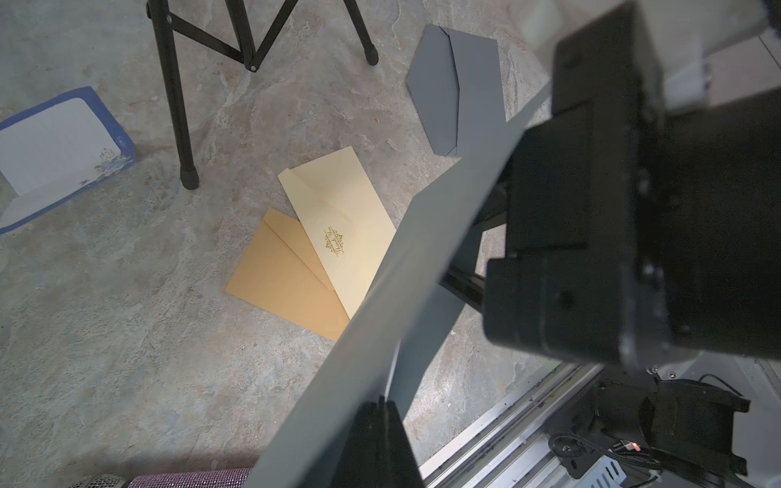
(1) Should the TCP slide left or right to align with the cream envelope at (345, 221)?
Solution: left
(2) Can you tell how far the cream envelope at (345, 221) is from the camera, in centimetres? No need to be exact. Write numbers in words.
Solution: thirty-five centimetres
